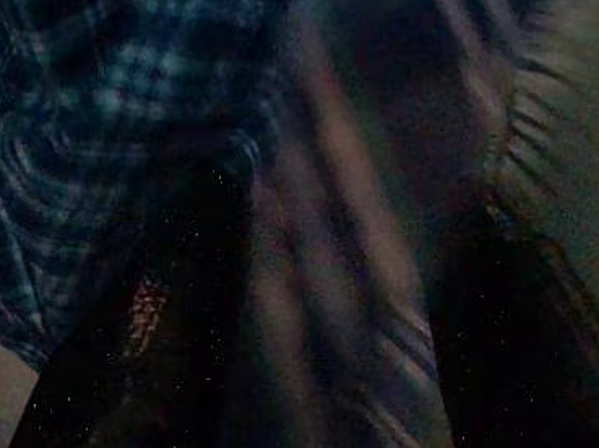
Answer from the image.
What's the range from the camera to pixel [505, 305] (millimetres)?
roughly 75 millimetres
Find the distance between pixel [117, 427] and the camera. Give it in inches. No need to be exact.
roughly 2 inches
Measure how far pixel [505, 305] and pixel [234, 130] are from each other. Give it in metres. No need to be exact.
roughly 0.05 metres
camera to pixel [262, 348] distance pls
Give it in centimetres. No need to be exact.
roughly 9 centimetres
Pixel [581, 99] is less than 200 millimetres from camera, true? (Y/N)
N
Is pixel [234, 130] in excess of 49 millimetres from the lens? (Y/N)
Y
